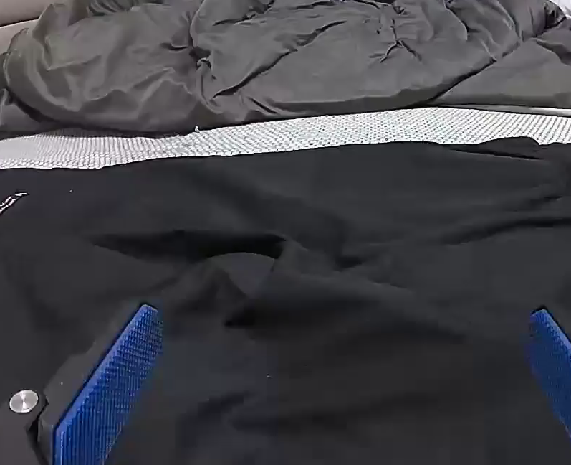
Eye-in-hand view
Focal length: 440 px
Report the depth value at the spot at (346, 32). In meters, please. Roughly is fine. 0.79 m
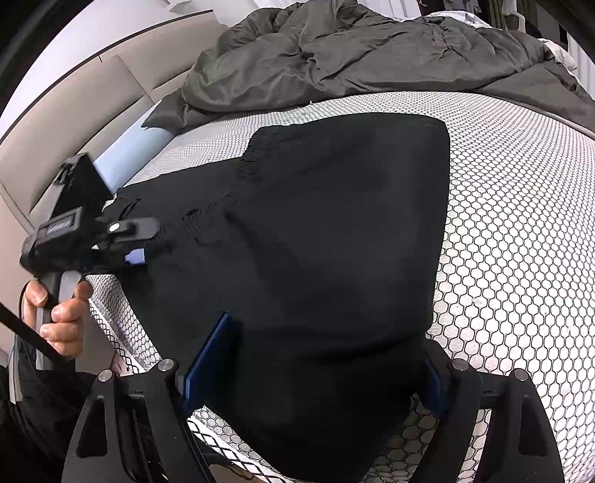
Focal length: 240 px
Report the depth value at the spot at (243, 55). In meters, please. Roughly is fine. 0.54 m
